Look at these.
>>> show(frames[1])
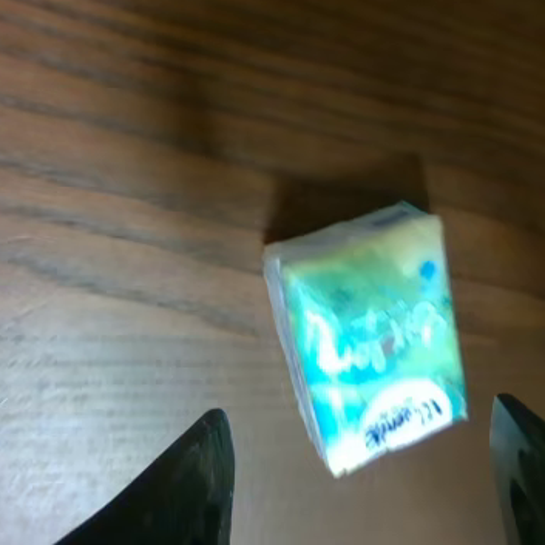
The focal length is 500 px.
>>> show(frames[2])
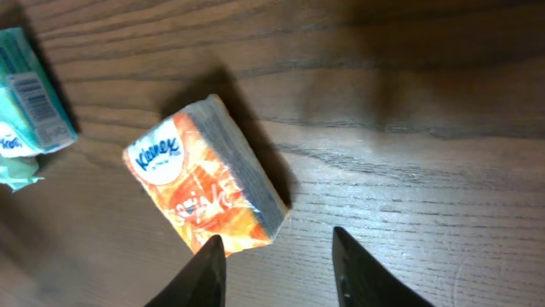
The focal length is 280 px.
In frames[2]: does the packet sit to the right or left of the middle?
left
